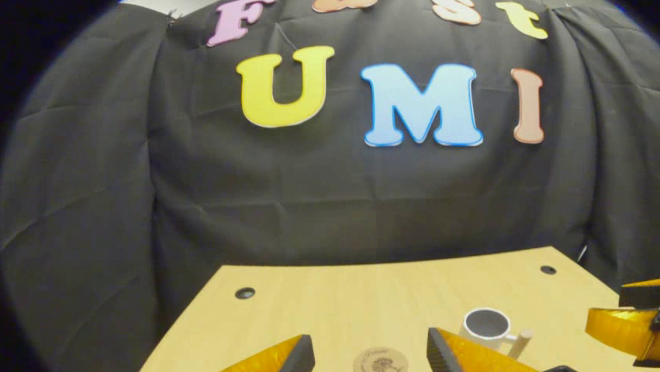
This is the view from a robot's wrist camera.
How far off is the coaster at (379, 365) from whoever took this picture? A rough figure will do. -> approx. 12 in
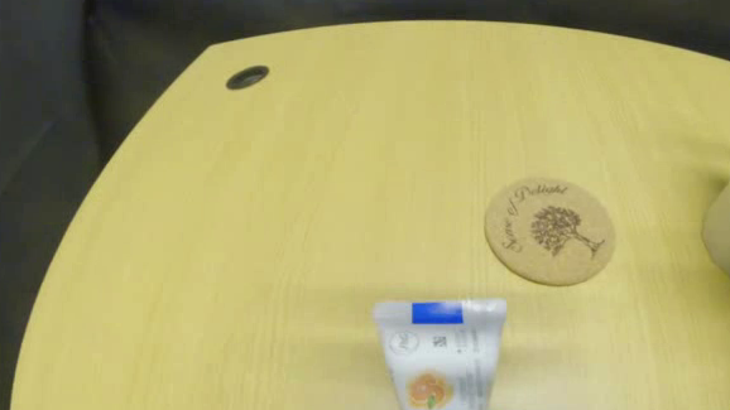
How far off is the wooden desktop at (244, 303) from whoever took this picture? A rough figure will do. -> approx. 11 in
